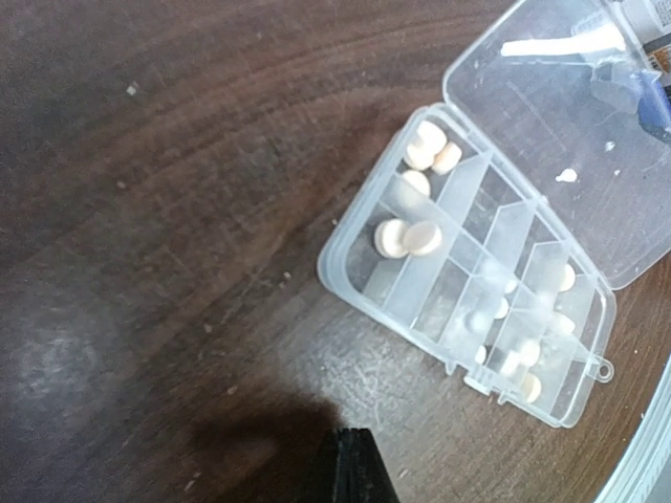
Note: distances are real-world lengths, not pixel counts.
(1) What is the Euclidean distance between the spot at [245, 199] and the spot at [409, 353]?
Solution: 68 mm.
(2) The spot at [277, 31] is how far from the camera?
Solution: 96 mm.
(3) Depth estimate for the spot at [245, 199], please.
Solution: 92 mm.
